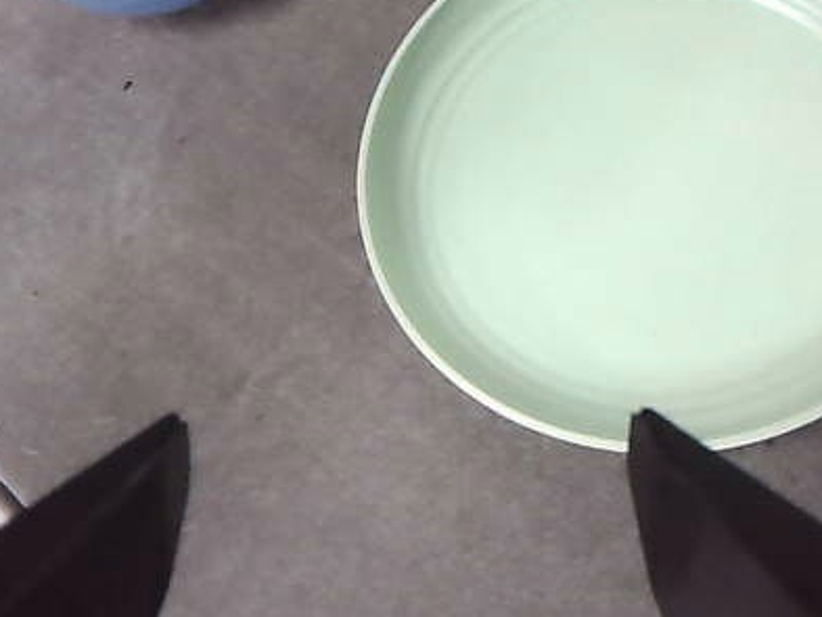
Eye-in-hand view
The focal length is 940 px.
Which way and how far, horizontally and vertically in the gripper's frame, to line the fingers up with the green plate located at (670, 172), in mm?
92 mm right / 33 mm down
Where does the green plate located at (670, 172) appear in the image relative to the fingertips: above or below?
above
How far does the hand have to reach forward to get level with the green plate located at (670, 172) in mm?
209 mm
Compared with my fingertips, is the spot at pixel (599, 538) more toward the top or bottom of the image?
bottom
